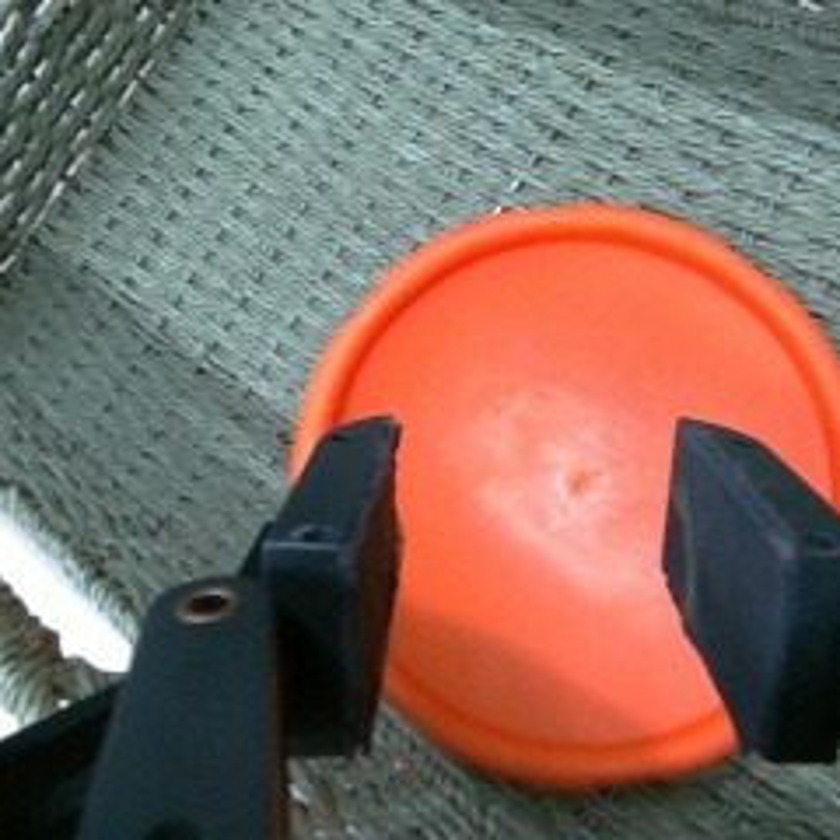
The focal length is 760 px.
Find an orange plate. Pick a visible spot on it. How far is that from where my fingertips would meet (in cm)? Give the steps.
Where the fingertips would meet: at (517, 464), depth ~ 11.2 cm
Orange plate: at (575, 323), depth ~ 21.5 cm
Ahead = object depth - fingertip depth = 21.5 - 11.2 = 10.3 cm
Right of the fingertips ~ 2.5 cm
Down from the fingertips ~ -3.4 cm
Distance = sqrt(ahead**2 + right**2 + down**2) = sqrt(10.3**2 + 2.5**2 + (-3.4)**2) = 11.1 cm
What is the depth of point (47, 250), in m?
0.330
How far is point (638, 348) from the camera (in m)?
0.209
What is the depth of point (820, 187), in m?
0.226
